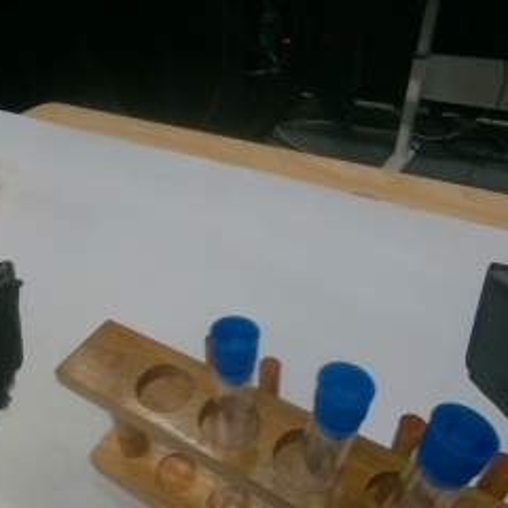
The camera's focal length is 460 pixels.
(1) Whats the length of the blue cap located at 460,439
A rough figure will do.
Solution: 22 mm.
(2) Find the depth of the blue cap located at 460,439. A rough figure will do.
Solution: 115 mm.
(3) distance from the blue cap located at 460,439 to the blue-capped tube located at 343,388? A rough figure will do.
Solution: 30 mm.
